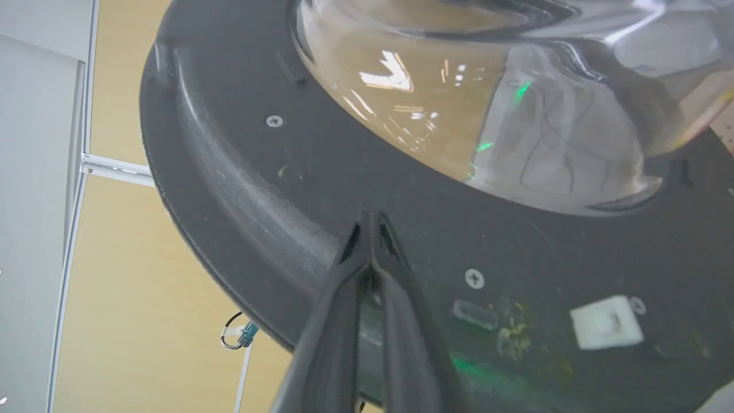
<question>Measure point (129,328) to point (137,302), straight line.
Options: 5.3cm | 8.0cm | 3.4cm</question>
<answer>8.0cm</answer>
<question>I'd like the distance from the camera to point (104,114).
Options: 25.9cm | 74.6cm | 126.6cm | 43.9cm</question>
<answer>74.6cm</answer>
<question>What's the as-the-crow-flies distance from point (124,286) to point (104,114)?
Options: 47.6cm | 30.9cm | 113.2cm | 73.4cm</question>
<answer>47.6cm</answer>
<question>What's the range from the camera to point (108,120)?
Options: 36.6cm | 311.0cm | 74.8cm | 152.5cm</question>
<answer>74.8cm</answer>
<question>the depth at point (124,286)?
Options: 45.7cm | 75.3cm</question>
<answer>75.3cm</answer>
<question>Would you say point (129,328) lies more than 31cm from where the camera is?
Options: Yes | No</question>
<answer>Yes</answer>
